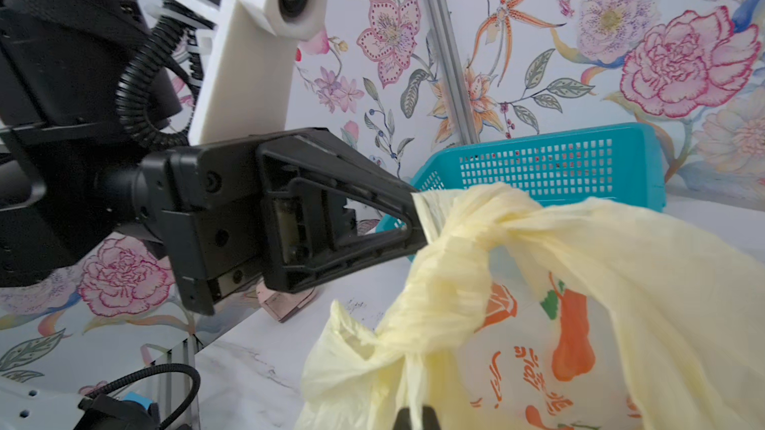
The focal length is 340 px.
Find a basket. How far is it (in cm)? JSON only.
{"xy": [568, 167], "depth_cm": 55.7}
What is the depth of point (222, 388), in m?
0.517
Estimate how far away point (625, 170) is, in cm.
51.1
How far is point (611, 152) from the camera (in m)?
0.515
